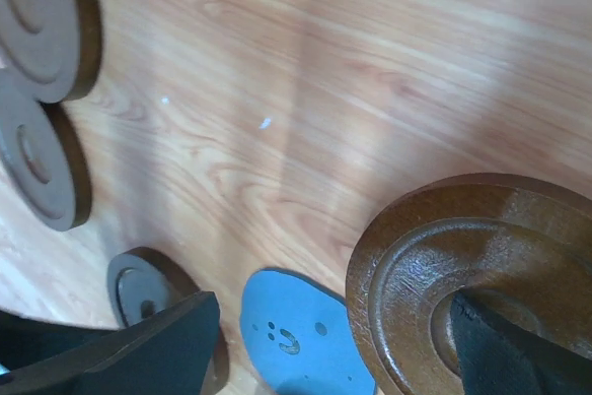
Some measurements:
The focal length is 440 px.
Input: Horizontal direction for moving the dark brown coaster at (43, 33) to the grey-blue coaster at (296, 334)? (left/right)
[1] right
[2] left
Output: 1
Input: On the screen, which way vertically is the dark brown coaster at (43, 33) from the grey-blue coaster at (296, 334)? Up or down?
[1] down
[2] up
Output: 2
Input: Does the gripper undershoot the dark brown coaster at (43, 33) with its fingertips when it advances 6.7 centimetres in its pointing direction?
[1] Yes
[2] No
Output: 1
